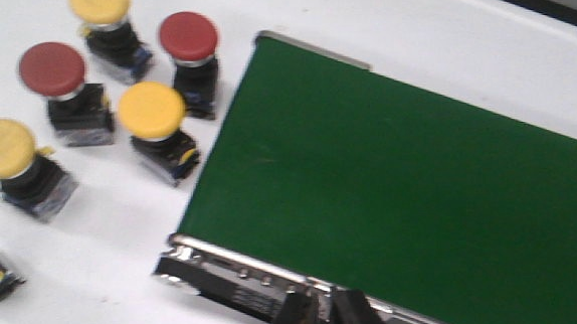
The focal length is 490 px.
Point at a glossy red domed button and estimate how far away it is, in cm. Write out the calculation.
Position in the image: (52, 66)
Edges: (19, 69), (84, 69)
Apparent size = 84 - 19 = 65 px
Actual size ≈ 3.7 cm
Depth = focal length × actual size / apparent size = 490 × 3.7 / 65 = 27.9 cm
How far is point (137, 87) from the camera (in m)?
0.30
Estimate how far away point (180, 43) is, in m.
0.31
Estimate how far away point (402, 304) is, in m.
0.28
